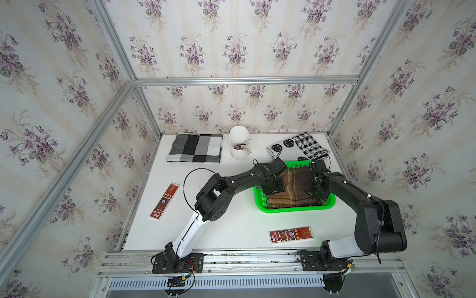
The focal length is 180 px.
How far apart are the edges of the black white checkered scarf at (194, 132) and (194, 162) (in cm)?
23.1
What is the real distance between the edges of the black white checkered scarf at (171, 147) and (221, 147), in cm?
30.7
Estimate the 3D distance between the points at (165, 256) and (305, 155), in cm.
85.3
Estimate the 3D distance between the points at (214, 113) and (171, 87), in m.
0.284
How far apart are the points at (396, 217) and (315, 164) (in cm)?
33.2
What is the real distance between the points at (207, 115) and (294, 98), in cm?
55.3
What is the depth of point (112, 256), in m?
0.775
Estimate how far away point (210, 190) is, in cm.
57.5
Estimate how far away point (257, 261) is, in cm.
76.1
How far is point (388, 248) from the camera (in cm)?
43.9
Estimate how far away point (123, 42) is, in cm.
83.3
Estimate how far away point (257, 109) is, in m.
1.147
